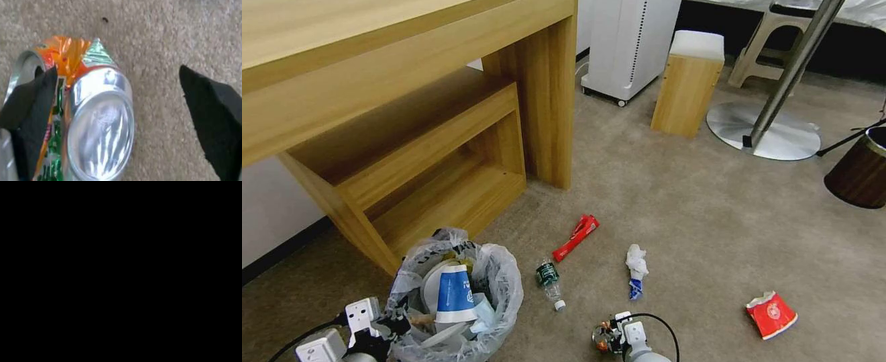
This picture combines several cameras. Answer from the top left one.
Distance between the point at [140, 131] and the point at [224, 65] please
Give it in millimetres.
approx. 93 mm

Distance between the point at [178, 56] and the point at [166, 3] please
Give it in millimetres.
approx. 39 mm

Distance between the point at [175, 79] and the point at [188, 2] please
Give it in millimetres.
approx. 58 mm

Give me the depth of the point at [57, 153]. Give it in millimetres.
approx. 138 mm

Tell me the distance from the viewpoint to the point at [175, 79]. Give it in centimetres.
approx. 18.2 cm

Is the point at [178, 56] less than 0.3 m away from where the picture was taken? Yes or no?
yes

